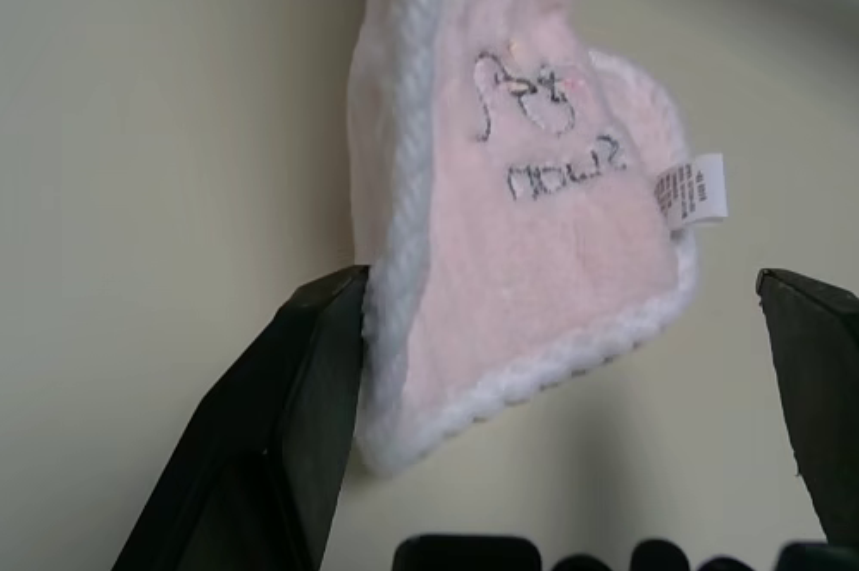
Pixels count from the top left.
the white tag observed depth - 215 mm.
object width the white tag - 22 mm.
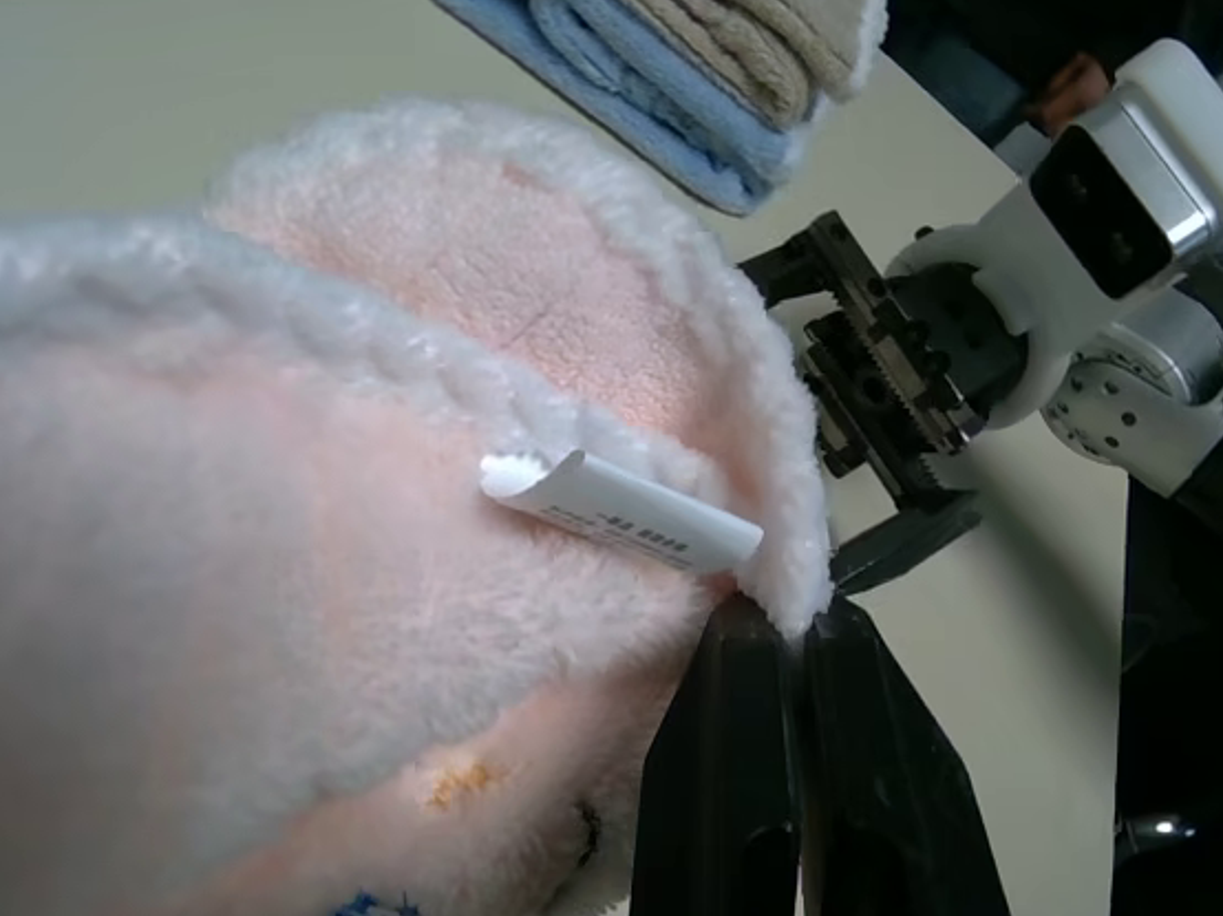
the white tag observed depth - 155 mm.
